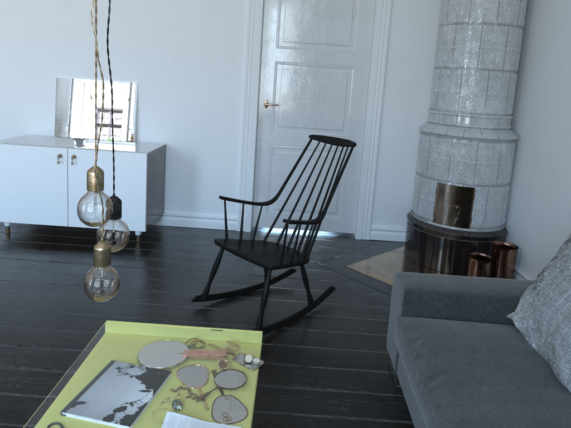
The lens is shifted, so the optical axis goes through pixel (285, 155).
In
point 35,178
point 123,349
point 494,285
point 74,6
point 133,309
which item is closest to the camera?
point 494,285

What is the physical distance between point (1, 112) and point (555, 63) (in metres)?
4.34

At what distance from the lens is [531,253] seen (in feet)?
11.0

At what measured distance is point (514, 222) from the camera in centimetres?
364

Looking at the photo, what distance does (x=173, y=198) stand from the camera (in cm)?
432

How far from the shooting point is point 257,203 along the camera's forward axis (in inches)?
120

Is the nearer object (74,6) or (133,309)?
(133,309)

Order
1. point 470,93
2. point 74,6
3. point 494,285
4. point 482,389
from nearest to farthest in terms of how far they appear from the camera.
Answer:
point 482,389
point 494,285
point 470,93
point 74,6

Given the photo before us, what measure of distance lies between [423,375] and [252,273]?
1.81 metres

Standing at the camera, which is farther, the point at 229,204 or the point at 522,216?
the point at 229,204

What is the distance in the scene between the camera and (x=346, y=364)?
2.39 meters

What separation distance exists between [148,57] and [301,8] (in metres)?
1.35

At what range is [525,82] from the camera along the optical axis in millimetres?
3615

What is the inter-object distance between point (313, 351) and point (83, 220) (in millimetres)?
1765

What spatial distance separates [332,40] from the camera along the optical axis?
4.13m

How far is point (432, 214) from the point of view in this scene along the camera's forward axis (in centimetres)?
370

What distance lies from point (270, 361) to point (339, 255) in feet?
5.27

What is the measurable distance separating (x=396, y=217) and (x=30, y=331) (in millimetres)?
2922

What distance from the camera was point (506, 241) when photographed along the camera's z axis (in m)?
3.76

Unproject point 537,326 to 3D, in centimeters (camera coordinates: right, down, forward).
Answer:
(94, 64, 184)

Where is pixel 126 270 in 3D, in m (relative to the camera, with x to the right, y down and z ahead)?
(-1.08, 0.78, 3.34)

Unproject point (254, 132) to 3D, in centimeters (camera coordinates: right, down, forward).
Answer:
(-26, -19, 418)

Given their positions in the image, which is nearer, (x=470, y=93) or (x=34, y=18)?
(x=470, y=93)
